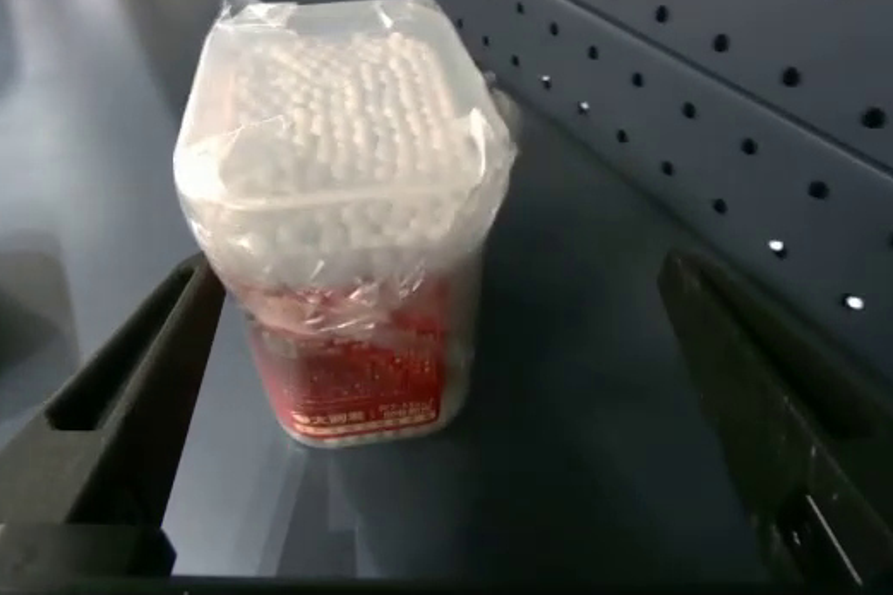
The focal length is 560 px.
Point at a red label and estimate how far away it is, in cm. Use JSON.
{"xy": [352, 386], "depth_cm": 13.0}
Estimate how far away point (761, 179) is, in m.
0.174
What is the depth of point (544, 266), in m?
0.196
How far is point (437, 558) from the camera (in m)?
0.135
